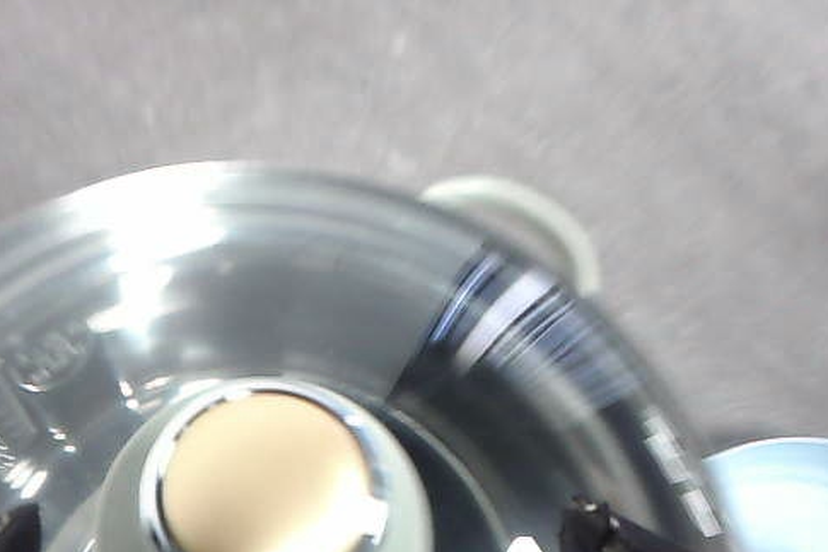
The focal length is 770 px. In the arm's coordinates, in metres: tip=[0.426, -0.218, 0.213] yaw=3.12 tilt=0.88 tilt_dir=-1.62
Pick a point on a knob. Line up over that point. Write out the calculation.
Knob: at (263, 547)
Where the gripper would land: (302, 546)
Offset right in the picture ≈ -0.007 m
Offset up in the picture ≈ 0.000 m
Picture right, in the arm's axes = (cos(yaw), sin(yaw)) = (cos(3.12), sin(3.12)) = (-1.000, 0.022)
Picture up, in the arm's axes = (-sin(yaw), cos(yaw)) = (-0.022, -1.000)
Move = offset right × picture right + offset up × picture up = -0.007 × (-1.000, 0.022) + 0.000 × (-0.022, -1.000) = (0.007, 0.000) m
New position = tip + move = (0.426, -0.218) + (0.007, 0.000) = (0.433, -0.218) m
Distance to move = √(0.007² + 0.000²) = 0.007 m
Lined up to begin with (within 0.02 m)? 0.007 < 0.02, so yes
